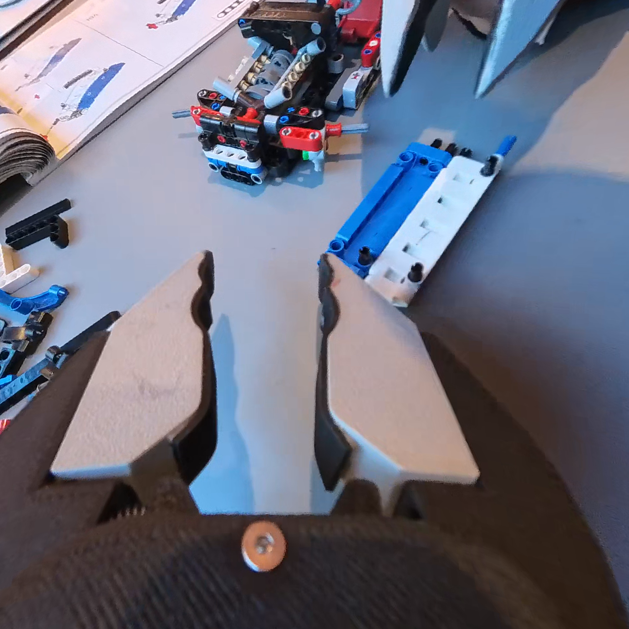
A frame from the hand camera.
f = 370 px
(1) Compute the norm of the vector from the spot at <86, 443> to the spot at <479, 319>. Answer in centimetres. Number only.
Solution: 15.5
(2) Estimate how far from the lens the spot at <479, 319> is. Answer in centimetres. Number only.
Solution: 16.9
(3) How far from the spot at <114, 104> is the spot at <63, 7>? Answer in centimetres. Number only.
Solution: 23.3
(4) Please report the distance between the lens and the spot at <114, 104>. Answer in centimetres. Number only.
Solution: 25.5
